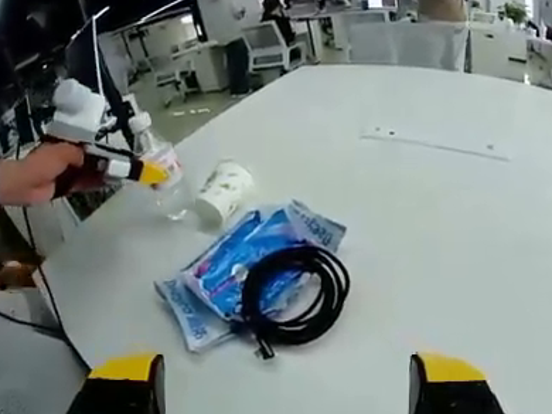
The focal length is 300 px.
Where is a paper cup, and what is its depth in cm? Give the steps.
Pixel: (225, 190)
Edges: (202, 221), (242, 168)
Size in the image = √((242 − 202)² + (221 − 168)²) = 66 px
Actual size ≈ 9.7 cm
Distance = focal length × actual size ÷ size in the image = 300 × 9.7 ÷ 66 = 44.1 cm
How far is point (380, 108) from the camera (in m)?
0.65
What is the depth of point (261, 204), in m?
0.45
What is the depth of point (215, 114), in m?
3.35
